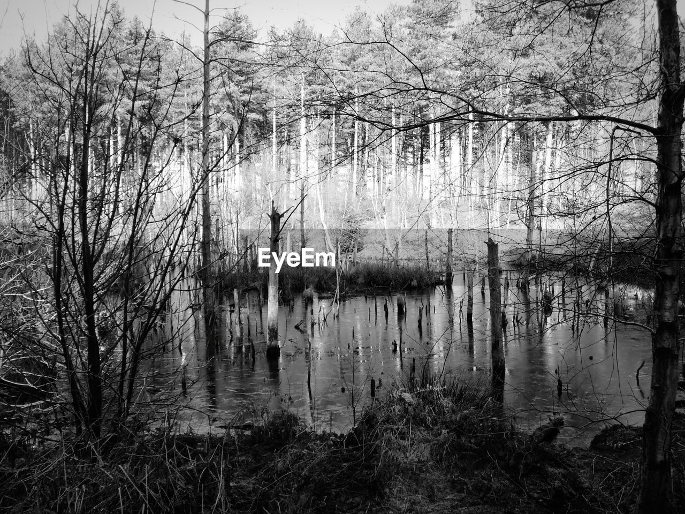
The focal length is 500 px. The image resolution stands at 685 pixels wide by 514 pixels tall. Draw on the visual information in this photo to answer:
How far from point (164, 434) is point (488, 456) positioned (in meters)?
3.09

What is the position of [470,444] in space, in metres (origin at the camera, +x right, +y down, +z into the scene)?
(1.28, 1.87, 5.01)

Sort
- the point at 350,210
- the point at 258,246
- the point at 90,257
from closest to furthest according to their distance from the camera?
the point at 90,257 → the point at 258,246 → the point at 350,210

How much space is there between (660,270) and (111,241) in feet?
13.5

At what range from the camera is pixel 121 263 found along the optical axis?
11.0 ft

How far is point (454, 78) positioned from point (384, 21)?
73 cm

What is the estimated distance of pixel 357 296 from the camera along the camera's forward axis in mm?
18500

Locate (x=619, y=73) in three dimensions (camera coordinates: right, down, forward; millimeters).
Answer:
(1598, -1055, 2895)

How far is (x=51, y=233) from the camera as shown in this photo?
9.82 feet

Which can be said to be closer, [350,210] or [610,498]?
[610,498]

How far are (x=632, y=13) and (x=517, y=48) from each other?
25.6 inches

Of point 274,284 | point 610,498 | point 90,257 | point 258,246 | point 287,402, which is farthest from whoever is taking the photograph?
point 258,246

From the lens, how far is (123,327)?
11.0ft

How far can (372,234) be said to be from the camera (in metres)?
31.2

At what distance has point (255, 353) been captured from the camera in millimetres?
10445

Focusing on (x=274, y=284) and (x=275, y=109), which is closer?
(x=275, y=109)

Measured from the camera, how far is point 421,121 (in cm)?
302

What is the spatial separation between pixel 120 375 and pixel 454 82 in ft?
9.74

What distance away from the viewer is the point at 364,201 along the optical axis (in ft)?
111

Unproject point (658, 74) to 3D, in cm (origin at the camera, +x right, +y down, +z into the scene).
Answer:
(170, -98, 270)

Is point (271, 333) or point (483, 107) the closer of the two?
point (483, 107)

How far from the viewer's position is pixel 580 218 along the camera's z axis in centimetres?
323

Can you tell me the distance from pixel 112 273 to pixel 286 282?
15419mm
